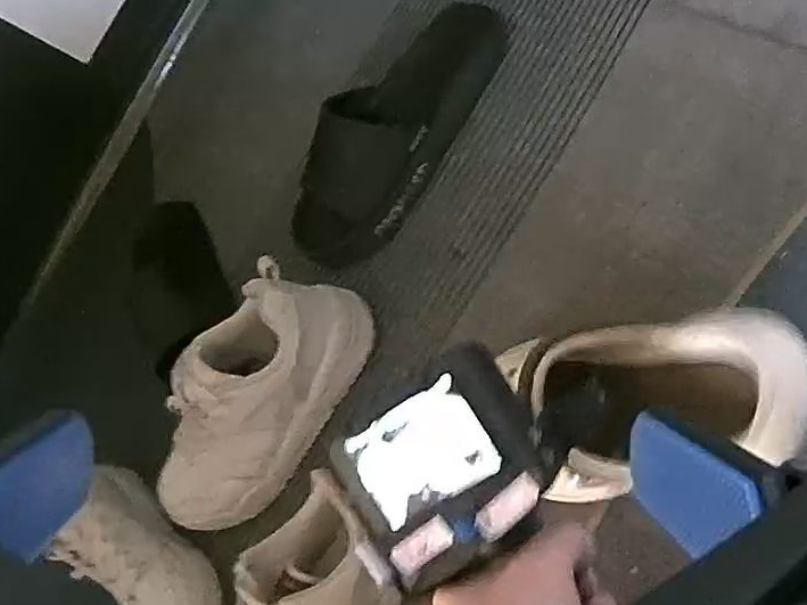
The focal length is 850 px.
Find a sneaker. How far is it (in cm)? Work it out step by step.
Pixel: (256, 385)
Edge pixels: (181, 354), (314, 440)
Span in the image = sqrt((314 - 181)^2 + (440 - 354)^2) = 158 px
Physical span ≈ 14.2 cm
Depth = focal length * physical span / span in the image = 850 * 14.2 / 158 = 76.4 cm
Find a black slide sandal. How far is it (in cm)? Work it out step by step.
Pixel: (383, 138)
Edge pixels: (308, 256), (461, 4)
Span in the image = sqrt((461 - 308)^2 + (256 - 4)^2) = 295 px
Physical span ≈ 28.3 cm
Depth = focal length * physical span / span in the image = 850 * 28.3 / 295 = 81.5 cm
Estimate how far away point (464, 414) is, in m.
0.30
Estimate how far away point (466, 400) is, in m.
0.30
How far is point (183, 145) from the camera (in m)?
1.10
